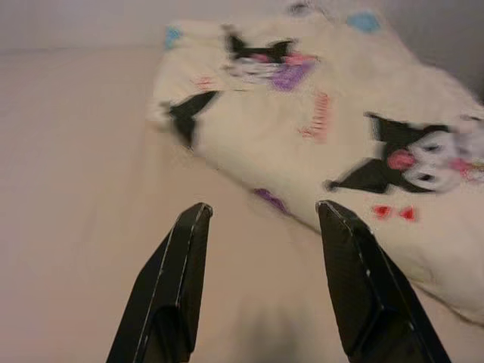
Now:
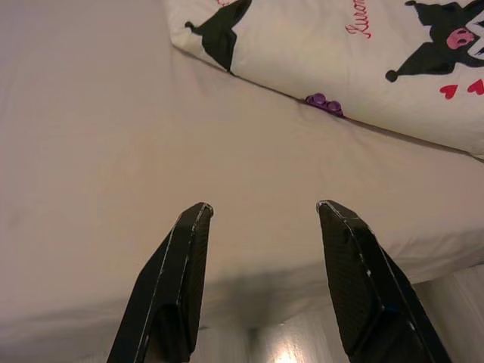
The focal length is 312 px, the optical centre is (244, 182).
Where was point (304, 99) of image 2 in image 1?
[253, 190]
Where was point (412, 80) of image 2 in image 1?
[349, 193]
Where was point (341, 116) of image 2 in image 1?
[284, 212]
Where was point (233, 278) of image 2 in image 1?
out of view
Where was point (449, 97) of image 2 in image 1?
[381, 218]
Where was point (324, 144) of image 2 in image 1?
[260, 240]
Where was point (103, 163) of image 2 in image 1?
[50, 223]
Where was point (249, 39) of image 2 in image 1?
[211, 128]
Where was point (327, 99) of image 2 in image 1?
[271, 195]
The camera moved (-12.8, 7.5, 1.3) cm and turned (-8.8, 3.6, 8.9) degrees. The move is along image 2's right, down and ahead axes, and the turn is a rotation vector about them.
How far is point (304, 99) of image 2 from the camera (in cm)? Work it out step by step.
In image 1: (253, 190)
Lens distortion: small
With the camera's turn undone = (253, 190) rotated by (8.8, -3.6, -8.9) degrees = (231, 142)
Disparity in x = 231 - 304 = -73 px
Pixels from centre = 231 - 244 = -13 px
Depth = (focal length * move right - pixels from centre * move ahead) / disparity = (312 * (-12.8) - (-13) * 1.3) / (-73) = (-3993.6 - (-16.9)) / (-73) = -3976.7 / (-73) = 54.5 cm
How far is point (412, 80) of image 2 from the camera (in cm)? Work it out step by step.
In image 1: (349, 193)
Lens distortion: small
With the camera's turn undone = (349, 193) rotated by (8.8, -3.6, -8.9) degrees = (325, 131)
Disparity in x = 325 - 412 = -87 px
Pixels from centre = 325 - 244 = 81 px
Depth = (focal length * move right - pixels from centre * move ahead) / disparity = (312 * (-12.8) - 81 * 1.3) / (-87) = (-3993.6 - 105.3) / (-87) = -4098.9 / (-87) = 47.1 cm
